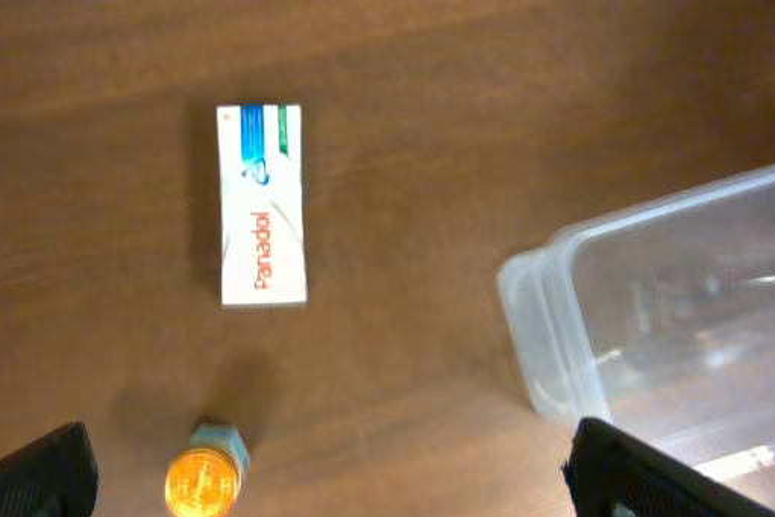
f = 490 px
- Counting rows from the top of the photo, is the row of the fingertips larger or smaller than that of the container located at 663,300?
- larger
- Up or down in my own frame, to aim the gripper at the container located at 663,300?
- down
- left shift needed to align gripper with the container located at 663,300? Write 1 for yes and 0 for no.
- 0
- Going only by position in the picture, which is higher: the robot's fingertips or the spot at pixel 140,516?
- the robot's fingertips
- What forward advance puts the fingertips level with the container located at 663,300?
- 0.233m
